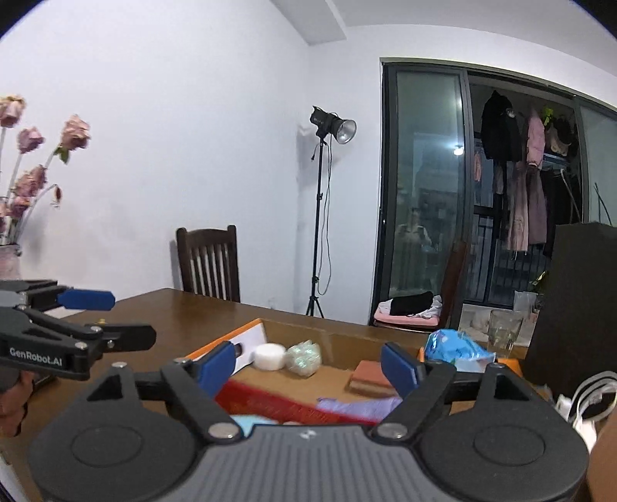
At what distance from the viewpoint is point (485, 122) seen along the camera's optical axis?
1.99m

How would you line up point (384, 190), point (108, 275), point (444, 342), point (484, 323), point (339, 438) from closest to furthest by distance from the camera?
point (339, 438), point (444, 342), point (108, 275), point (384, 190), point (484, 323)

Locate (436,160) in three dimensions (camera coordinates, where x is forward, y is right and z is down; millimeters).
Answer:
(1793, 914, -854)

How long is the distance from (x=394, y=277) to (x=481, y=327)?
125.8 cm

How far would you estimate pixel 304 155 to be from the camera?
1961 millimetres

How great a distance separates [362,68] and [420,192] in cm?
105.9

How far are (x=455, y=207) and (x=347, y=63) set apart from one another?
1376mm

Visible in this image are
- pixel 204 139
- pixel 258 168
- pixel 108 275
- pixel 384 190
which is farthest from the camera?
pixel 384 190

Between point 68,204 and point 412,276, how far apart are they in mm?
2074

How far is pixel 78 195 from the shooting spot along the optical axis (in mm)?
615

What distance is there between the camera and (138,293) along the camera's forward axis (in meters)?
0.90

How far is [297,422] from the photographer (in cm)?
31.1

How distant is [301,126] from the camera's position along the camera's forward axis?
191.4 centimetres

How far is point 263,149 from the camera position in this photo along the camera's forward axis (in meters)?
1.53

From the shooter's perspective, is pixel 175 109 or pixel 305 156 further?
pixel 305 156

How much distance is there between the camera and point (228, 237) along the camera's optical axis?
51.78 inches

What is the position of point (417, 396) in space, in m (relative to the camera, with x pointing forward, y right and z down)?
(0.072, 0.030, 0.033)

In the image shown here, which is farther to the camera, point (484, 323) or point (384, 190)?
point (484, 323)

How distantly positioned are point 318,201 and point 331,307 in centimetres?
76.7

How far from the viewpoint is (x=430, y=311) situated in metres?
1.58

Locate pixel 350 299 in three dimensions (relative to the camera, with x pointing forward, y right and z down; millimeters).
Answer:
(2041, 295, 136)

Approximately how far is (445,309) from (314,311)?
3.019 ft
